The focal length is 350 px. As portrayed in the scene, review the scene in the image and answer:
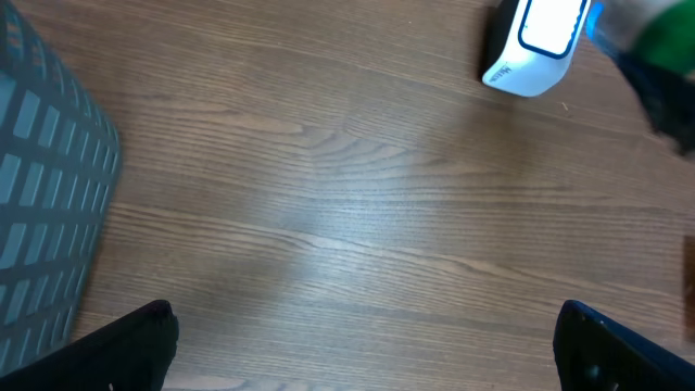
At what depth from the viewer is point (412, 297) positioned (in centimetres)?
41.9

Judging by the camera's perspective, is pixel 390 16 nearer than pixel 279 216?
No

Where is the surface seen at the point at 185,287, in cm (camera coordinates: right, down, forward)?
(-17.3, 9.5, 36.8)

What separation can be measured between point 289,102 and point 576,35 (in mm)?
352

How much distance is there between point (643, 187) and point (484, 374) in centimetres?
35.8

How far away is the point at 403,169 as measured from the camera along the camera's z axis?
432 mm

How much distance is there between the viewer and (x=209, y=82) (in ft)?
1.294

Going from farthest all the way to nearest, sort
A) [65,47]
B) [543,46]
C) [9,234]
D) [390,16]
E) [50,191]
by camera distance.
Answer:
[390,16], [543,46], [65,47], [50,191], [9,234]

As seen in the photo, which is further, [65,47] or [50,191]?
[65,47]

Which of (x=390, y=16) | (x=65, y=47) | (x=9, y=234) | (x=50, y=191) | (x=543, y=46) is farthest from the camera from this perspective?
(x=390, y=16)

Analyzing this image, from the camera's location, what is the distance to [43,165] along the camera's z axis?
0.213 meters

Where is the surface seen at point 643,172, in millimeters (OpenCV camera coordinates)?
(430, -36, 511)

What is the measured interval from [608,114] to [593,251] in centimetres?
20.1

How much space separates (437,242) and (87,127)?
36.4 centimetres

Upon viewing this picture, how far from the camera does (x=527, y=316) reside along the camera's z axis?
0.448m

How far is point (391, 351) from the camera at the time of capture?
0.407 metres

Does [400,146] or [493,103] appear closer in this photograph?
[400,146]

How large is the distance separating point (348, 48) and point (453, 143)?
178 millimetres

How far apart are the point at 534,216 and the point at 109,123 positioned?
0.495 metres

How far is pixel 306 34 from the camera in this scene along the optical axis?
42.4cm

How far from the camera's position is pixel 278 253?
1.284ft

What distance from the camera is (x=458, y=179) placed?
44.7 cm

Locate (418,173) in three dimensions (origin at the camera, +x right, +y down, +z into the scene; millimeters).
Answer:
(85, -29, 436)
